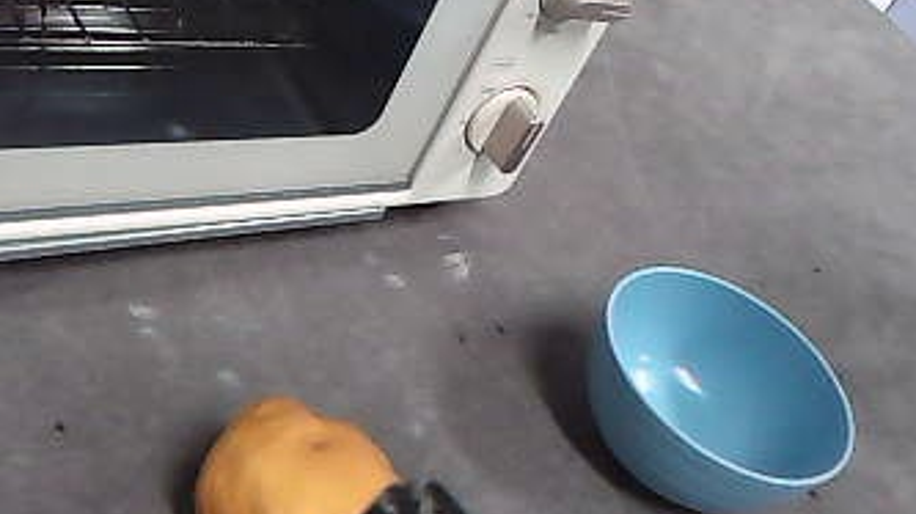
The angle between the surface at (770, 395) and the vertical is 32°.
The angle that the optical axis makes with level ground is 37°.
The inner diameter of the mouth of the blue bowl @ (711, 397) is 10.9 centimeters.
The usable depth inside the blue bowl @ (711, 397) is 4.9 centimeters.
